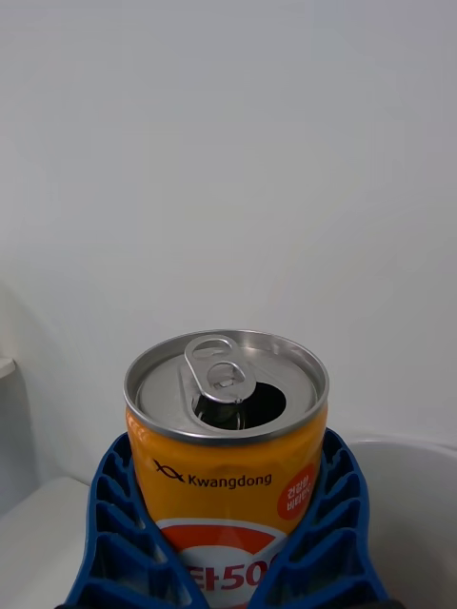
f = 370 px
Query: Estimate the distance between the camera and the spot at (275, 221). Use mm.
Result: 283
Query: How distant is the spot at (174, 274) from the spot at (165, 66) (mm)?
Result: 176
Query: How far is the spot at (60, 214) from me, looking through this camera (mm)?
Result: 444
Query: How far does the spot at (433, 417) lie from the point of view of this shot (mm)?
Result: 270
